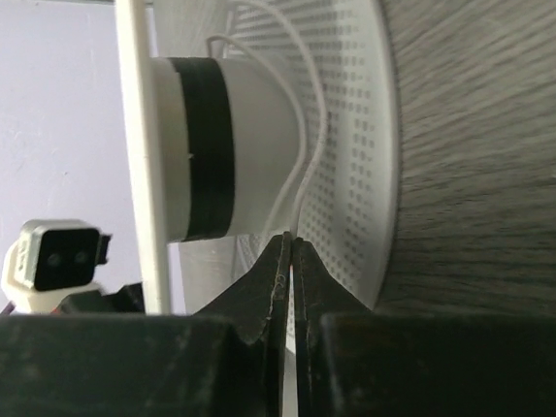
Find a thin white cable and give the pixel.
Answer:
(321, 135)

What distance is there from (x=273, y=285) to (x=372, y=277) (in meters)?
0.044

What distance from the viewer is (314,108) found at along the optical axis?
15.7 cm

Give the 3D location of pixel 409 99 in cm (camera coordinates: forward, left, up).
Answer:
(10.8, -3.5, 2.9)

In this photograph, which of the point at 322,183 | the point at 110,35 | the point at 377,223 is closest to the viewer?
the point at 377,223

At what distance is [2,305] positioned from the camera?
2.131 feet

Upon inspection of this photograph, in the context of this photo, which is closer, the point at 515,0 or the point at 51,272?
the point at 515,0

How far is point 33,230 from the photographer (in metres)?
0.261

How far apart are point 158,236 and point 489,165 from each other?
7.7cm

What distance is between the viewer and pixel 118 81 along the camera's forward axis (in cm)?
71.9

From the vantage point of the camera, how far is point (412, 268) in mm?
114

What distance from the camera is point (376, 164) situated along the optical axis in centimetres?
12.2

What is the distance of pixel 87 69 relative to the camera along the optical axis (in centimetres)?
70.5

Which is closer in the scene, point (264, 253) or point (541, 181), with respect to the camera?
point (541, 181)

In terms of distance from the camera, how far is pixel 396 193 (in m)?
0.118

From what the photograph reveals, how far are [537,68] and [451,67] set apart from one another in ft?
0.072

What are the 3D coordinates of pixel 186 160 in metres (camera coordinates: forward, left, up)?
(0.148, 0.032, 0.017)

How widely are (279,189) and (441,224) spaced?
80mm
